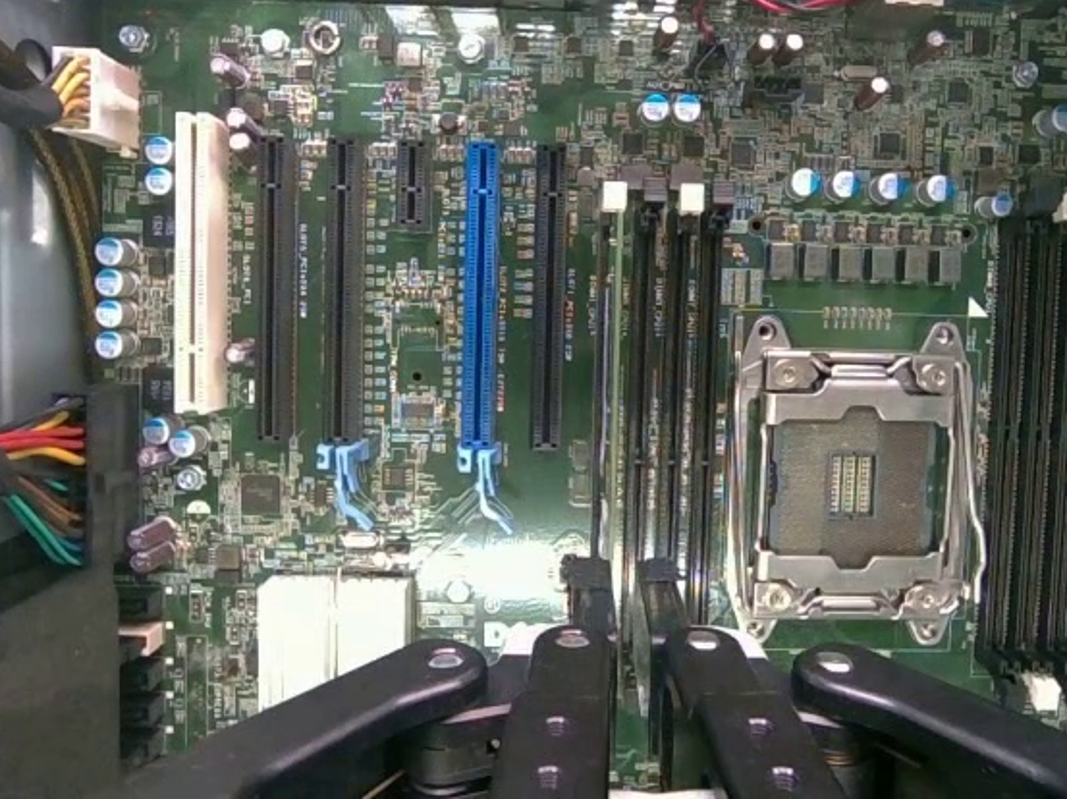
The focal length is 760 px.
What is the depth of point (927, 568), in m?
0.235
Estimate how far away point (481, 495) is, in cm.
21.7
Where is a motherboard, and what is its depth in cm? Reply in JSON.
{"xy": [504, 292], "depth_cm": 23.2}
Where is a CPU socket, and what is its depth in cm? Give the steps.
Position in the image: (851, 475)
Edge pixels: (853, 616), (862, 351)
Size in pixels = √((862 - 853)² + (616 - 351)²) = 265 px
Real size ≈ 8.2 cm
Distance = focal length · real size / size in pixels = 760 · 8.2 / 265 = 23.5 cm
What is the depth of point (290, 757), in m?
0.077
